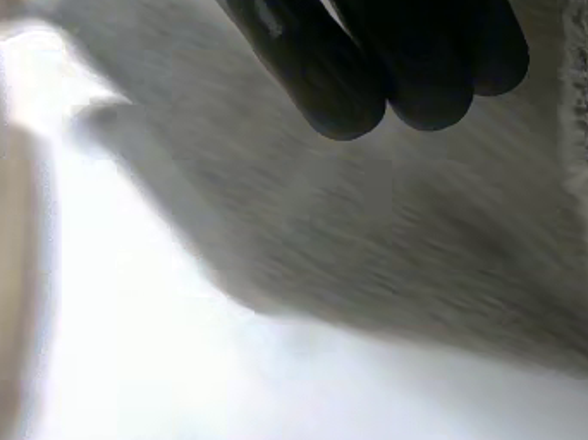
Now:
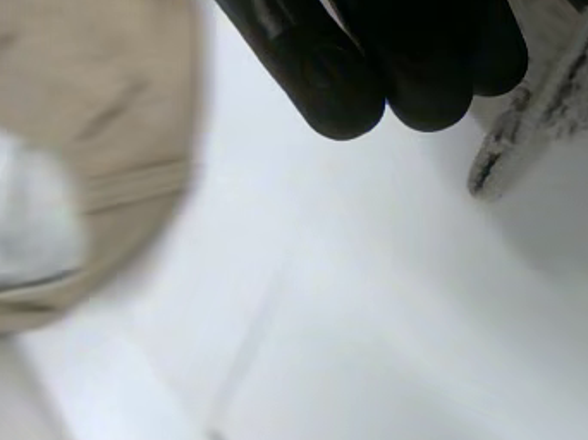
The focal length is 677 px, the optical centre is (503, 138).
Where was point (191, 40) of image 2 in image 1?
[23, 248]
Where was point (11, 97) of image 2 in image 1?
out of view
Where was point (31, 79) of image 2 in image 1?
out of view
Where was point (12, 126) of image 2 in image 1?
out of view
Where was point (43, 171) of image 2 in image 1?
out of view
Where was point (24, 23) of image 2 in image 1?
out of view
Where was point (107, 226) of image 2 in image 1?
out of view
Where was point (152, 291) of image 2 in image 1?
out of view
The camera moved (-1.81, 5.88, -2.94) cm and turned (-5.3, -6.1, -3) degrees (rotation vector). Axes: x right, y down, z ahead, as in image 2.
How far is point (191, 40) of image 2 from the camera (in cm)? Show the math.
Match in image 1: (23, 248)
Lens distortion: too large to triangulate
Depth ~ 33.8 cm
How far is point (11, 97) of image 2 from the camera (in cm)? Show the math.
Match in image 1: out of view, so can't triangulate
Depth ~ 38.6 cm
